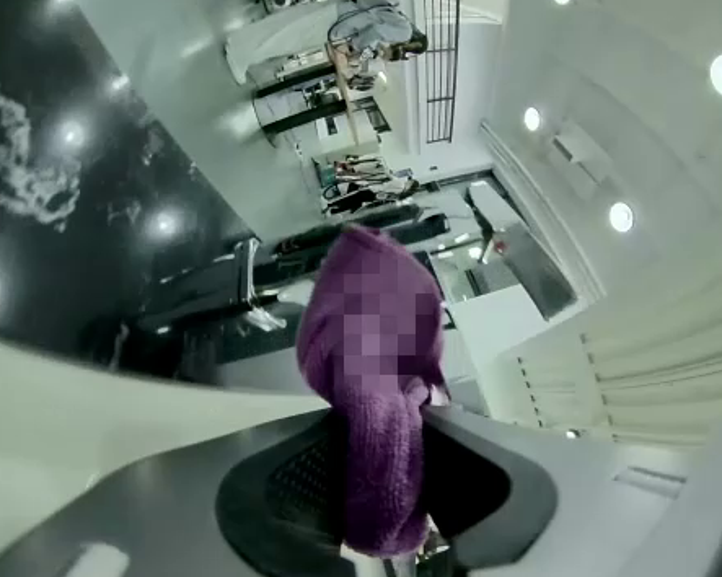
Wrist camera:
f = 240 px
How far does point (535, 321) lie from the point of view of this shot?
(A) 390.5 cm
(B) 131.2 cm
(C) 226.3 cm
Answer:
A
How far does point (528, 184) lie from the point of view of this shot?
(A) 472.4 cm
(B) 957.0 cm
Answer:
A
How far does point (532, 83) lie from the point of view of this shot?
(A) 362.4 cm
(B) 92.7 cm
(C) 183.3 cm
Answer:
A
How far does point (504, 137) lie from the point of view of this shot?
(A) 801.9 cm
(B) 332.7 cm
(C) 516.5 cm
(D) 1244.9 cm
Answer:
C
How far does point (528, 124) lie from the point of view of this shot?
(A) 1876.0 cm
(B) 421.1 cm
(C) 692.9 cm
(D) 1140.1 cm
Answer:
B
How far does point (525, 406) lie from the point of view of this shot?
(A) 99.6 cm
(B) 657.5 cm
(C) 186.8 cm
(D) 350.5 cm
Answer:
D
